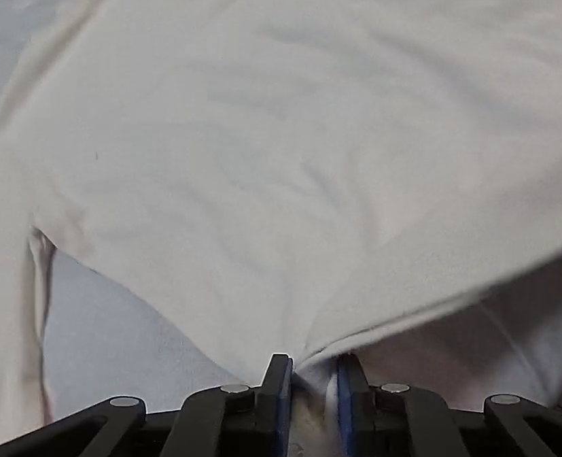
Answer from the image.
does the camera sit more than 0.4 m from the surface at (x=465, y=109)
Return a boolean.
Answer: false
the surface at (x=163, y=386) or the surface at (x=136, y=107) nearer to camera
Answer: the surface at (x=163, y=386)
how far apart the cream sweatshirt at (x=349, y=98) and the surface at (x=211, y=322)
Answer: 0.169 m
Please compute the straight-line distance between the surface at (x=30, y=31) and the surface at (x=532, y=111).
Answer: 0.564 m
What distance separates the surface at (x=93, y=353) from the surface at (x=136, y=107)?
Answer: 0.196 m
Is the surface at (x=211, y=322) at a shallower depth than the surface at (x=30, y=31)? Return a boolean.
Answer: true
